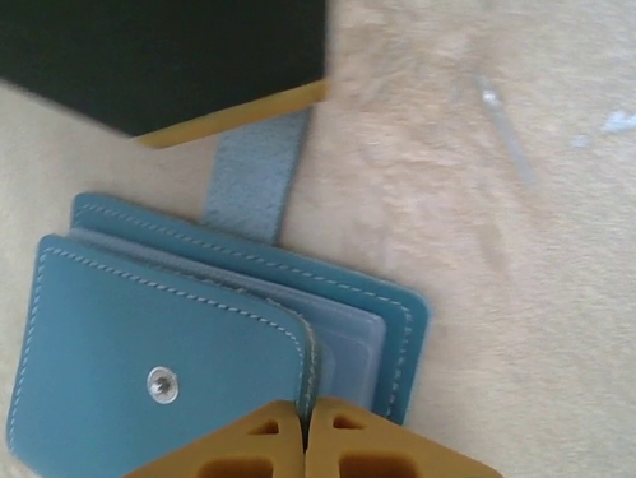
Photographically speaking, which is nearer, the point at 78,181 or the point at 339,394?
the point at 339,394

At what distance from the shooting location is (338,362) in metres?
0.100

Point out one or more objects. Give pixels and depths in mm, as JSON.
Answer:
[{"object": "small metal snap button", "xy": [161, 383], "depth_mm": 113}, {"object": "blue-grey strap", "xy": [256, 182], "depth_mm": 119}]

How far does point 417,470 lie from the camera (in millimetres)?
68

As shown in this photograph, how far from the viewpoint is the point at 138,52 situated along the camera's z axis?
0.213ft

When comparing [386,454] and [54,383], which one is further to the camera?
[54,383]

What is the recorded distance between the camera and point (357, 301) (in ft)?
0.339

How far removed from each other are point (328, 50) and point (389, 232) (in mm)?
49

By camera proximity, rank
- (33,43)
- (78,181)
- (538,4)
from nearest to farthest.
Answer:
(33,43), (538,4), (78,181)

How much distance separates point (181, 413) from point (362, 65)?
8.8cm

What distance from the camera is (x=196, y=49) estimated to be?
0.215 feet

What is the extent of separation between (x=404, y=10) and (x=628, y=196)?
0.058 meters

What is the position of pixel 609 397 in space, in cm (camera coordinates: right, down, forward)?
(5.5, 3.0, 9.5)

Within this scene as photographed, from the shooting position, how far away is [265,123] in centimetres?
11.7

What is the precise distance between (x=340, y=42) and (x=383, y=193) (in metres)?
0.035

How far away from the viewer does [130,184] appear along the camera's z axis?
5.32 inches

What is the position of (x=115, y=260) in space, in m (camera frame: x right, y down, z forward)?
(-0.050, 0.005, 0.121)

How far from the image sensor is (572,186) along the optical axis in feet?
0.315
